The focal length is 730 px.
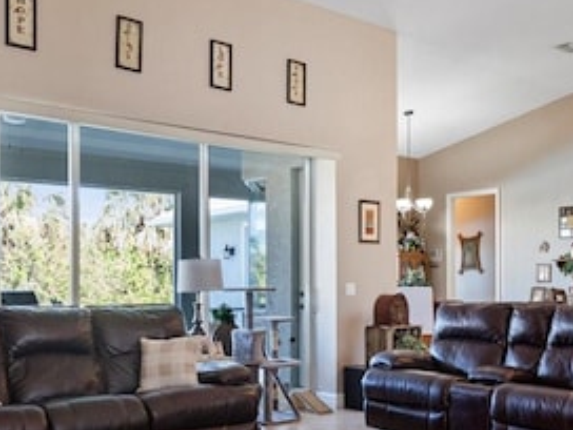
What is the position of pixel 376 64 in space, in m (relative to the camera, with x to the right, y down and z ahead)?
(0.88, -1.48, 7.35)

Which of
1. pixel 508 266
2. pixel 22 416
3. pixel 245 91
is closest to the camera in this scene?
pixel 22 416

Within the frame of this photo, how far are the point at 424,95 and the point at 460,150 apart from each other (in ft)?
7.23

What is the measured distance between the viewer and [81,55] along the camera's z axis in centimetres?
534

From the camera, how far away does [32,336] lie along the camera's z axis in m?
4.44

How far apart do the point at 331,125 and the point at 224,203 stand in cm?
134

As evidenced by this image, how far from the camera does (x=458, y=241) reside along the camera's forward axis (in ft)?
37.5

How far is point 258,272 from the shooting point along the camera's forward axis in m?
6.73

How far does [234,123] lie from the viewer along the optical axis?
6267 millimetres

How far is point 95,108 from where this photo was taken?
539 cm

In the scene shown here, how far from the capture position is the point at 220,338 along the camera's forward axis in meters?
6.21

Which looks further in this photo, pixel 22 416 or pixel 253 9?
pixel 253 9

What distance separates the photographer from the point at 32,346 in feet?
14.5

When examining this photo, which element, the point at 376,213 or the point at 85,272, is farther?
the point at 376,213

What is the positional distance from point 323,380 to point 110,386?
2.64 meters

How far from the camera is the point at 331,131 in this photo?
696 cm

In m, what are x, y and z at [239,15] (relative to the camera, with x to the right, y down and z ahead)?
(-0.41, -1.68, 6.33)

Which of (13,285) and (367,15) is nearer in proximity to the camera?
(13,285)

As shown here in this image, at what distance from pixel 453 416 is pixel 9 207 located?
333 cm

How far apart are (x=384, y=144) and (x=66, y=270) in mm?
3514

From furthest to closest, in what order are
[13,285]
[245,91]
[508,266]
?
[508,266] → [245,91] → [13,285]

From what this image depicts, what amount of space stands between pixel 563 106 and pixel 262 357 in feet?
20.5

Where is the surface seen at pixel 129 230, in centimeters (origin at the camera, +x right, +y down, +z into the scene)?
(-124, 13, 575)
